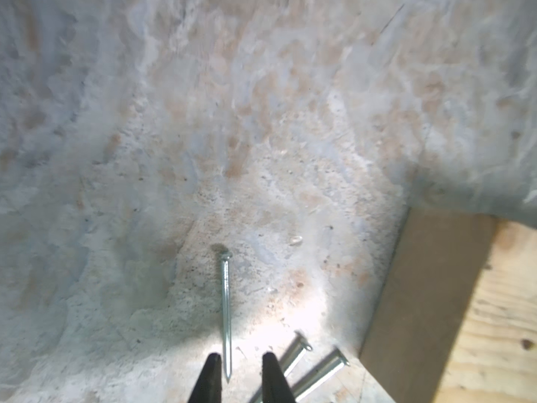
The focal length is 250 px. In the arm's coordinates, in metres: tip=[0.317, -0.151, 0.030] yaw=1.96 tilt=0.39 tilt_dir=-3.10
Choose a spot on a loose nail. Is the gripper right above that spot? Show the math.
Loose nail: pixel (225, 309)
Going straight down, the gripper lands at: (234, 329)
Gap right in the picture ≈ -0.005 m
Gap up in the picture ≈ 0.010 m
Picture right, in the arm's axes = (cos(yaw), sin(yaw)) = (cos(1.96), sin(1.96)) = (-0.379, 0.925)
Picture up, in the arm's axes = (-sin(yaw), cos(yaw)) = (-0.925, -0.379)
Move = gap right × picture right + gap up × picture up = -0.005 × (-0.379, 0.925) + 0.010 × (-0.925, -0.379) = (-0.007, -0.008) m
New position = tip + move = (0.317, -0.151) + (-0.007, -0.008) = (0.310, -0.159) m
Distance to move = √((-0.007)² + (-0.008)²) = 0.011 m
Lined up (within 0.02 m)? 0.011 < 0.02, so yes
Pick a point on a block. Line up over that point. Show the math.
Block: pixel (507, 321)
Going straight down, the gripper lands at: (234, 329)
Gap right in the picture ≈ 0.096 m
Gap up in the picture ≈ 0.015 m
Picture right, in the arm's axes = (cos(yaw), sin(yaw)) = (cos(1.96), sin(1.96)) = (-0.379, 0.925)
Picture up, in the arm's axes = (-sin(yaw), cos(yaw)) = (-0.925, -0.379)
Move = gap right × picture right + gap up × picture up = 0.096 × (-0.379, 0.925) + 0.015 × (-0.925, -0.379) = (-0.050, 0.083) m
New position = tip + move = (0.317, -0.151) + (-0.050, 0.083) = (0.267, -0.068) m
Distance to move = √((-0.050)² + 0.083²) = 0.097 m
Lined up already (within 0.02 m)? 0.097 ≥ 0.02, so no
